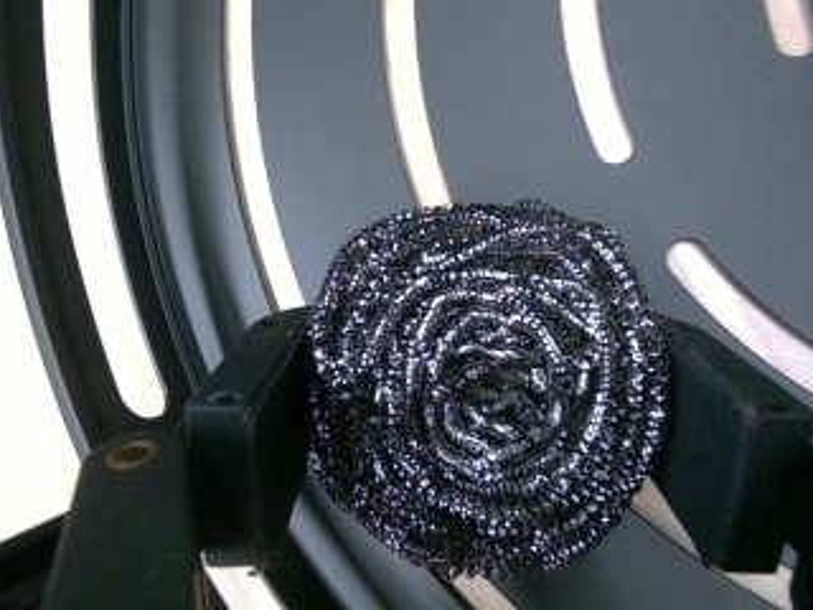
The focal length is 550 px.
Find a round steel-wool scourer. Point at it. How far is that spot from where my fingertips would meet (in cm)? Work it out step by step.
Where the fingertips would meet: at (459, 336), depth ≈ 11.2 cm
Round steel-wool scourer: at (489, 387), depth ≈ 7.3 cm
Ahead = object depth − fingertip depth = 7.3 − 11.2 = -3.9 cm
Right of the fingertips ≈ 0.1 cm
Down from the fingertips ≈ 0.4 cm
Straight-line distance = √(ahead² + right² + down²) = √((-3.9)² + 0.1² + 0.4²) = 3.9 cm
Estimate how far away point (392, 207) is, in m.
0.127
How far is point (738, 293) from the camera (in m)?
0.113
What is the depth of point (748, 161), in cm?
11.4
